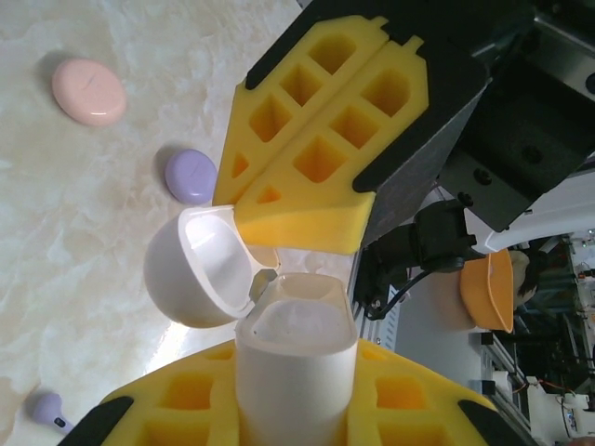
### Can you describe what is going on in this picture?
Yellow gripper fingers are holding a small white container with its rounded lid open above a pale, shiny tabletop. A pink rounded object and two purple ones rest on the table. On the right are black mechanical parts and a cluttered background with an orange container.

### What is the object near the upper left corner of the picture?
It is a smooth, rounded pale pink object lying on the table.

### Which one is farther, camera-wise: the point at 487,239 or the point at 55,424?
The point at 487,239

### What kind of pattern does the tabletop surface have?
A pale, marble-like pattern.

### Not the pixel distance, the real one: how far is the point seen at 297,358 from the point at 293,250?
0.357 m

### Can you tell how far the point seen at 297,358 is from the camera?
0.055 m

